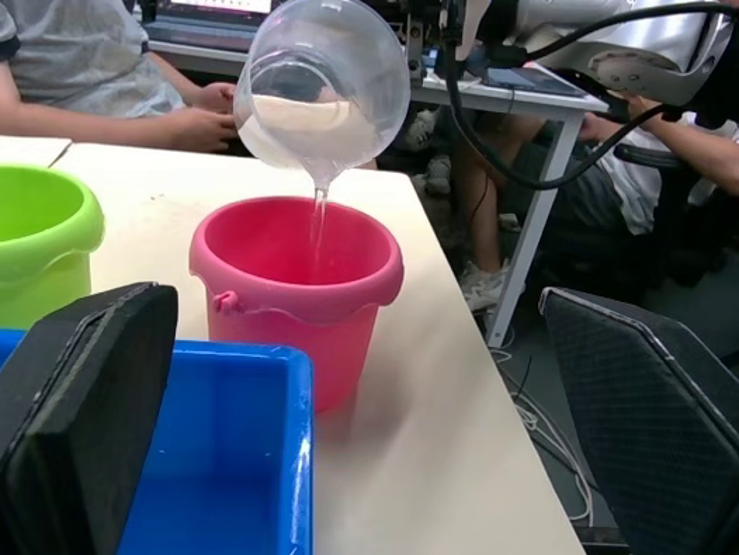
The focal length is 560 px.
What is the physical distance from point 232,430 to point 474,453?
14.6 cm

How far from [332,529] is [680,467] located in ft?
0.74

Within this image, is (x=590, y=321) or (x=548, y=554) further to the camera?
(x=548, y=554)

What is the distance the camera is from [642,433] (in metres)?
0.07

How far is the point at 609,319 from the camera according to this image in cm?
8.4

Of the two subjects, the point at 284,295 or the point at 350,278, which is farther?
the point at 350,278

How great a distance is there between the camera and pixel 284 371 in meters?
0.24

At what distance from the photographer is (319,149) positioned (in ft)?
1.04

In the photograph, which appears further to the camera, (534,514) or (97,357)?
(534,514)

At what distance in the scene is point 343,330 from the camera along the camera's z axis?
0.29 metres

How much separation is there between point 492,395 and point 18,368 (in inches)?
13.24

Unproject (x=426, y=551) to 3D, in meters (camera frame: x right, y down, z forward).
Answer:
(0.026, 0.129, 0.262)

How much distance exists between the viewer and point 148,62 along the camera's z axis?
1.01m

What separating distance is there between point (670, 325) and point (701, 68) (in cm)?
33.2

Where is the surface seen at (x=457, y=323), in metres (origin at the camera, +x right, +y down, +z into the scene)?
(0.067, 0.036, 0.436)

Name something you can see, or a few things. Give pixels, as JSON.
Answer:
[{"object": "pink bucket", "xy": [301, 277]}]

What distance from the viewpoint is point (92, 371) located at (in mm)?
64

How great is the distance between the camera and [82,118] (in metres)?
0.80
